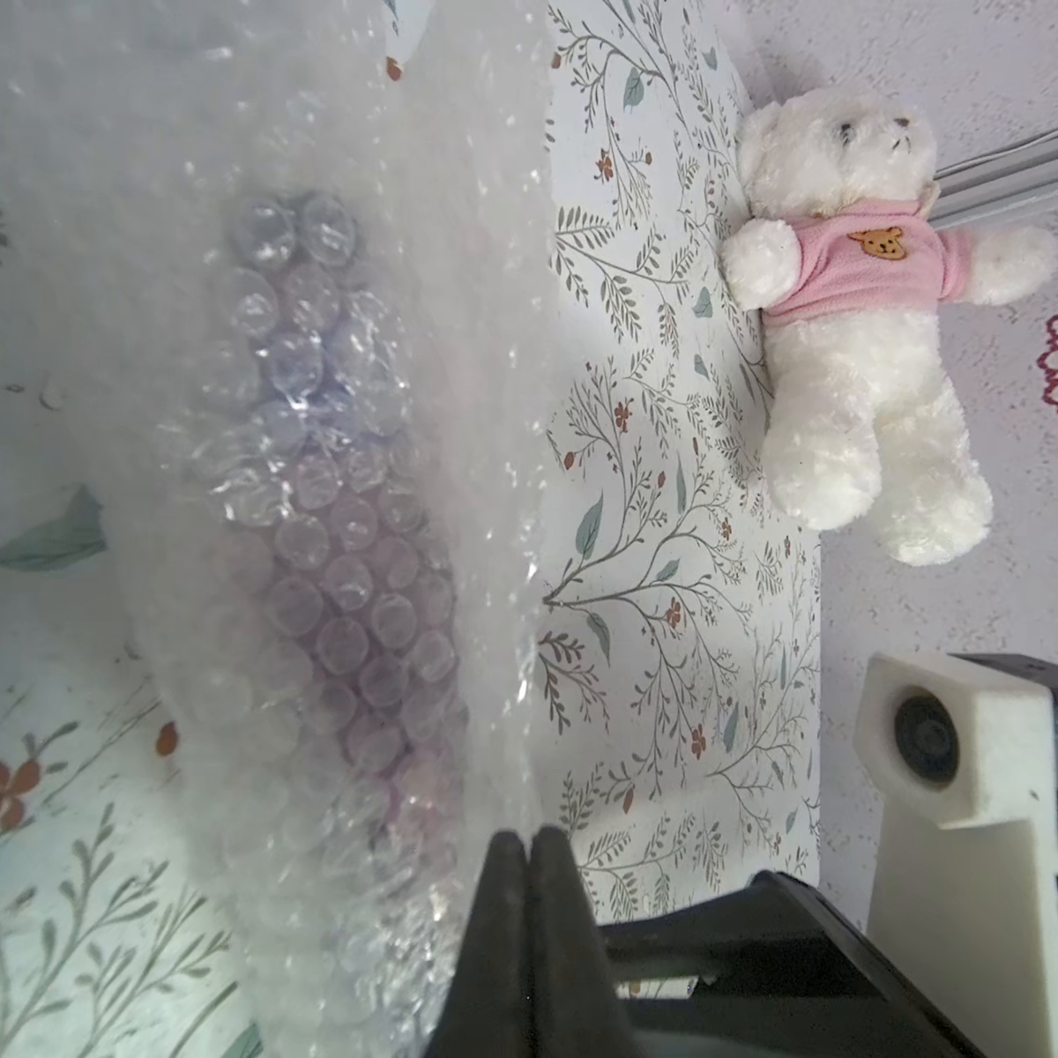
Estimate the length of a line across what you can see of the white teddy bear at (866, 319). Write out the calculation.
Actual size: about 26.6 cm
Opposite edges: (814, 528), (918, 116)
Size in pixels = sqrt((918 - 814)^2 + (528 - 116)^2) = 425 px
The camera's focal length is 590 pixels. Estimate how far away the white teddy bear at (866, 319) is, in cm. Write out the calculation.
Distance = focal length * actual size / size in pixels = 590 * 26.6 / 425 = 36.9 cm
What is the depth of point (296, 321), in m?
0.12
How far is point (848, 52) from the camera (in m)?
0.47
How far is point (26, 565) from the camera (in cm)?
11.3
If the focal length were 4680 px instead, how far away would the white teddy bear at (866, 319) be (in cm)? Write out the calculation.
Distance = focal length * actual size / size in pixels = 4680 * 26.6 / 425 = 292.9 cm
